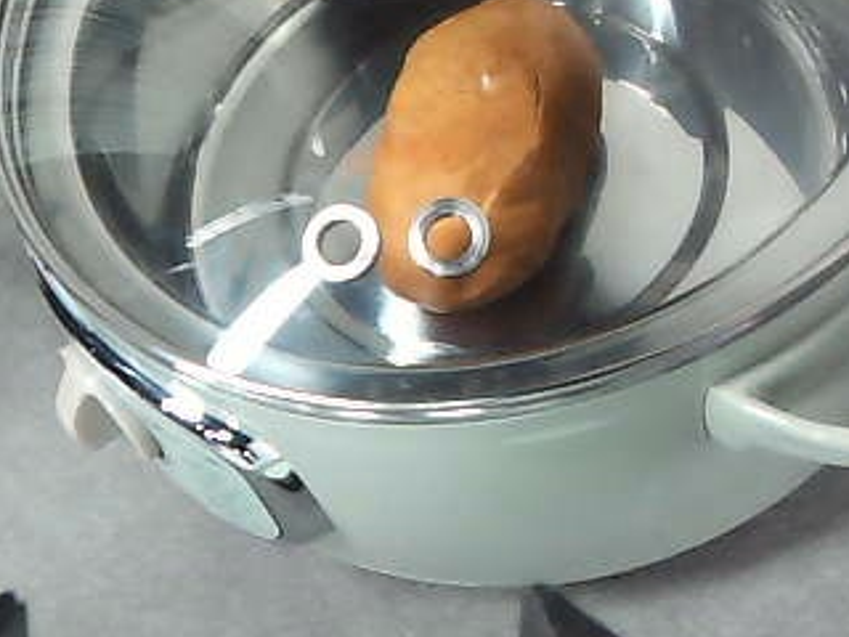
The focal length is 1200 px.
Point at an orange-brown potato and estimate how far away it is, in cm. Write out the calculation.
Pixel: (497, 94)
Endpoints: (386, 128), (589, 179)
Size in the image = √((589 - 386)² + (179 - 128)²) = 209 px
Actual size ≈ 5.7 cm
Distance = focal length · actual size / size in the image = 1200 · 5.7 / 209 = 32.7 cm
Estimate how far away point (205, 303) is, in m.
0.28
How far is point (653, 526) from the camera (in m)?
0.29
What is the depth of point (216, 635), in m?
0.38
